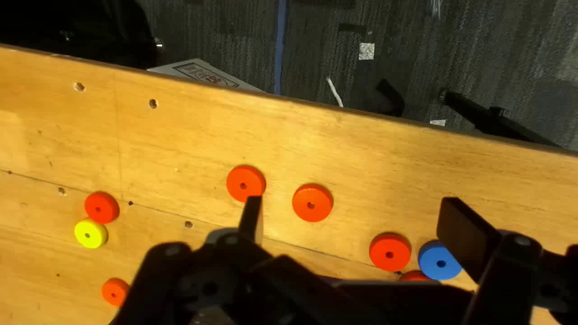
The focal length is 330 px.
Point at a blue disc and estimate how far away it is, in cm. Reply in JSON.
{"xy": [440, 266], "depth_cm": 30.3}
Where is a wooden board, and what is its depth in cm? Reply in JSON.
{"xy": [89, 141], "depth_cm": 35.3}
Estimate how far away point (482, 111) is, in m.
0.77
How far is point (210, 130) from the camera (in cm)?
31.7
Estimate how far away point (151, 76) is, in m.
0.31
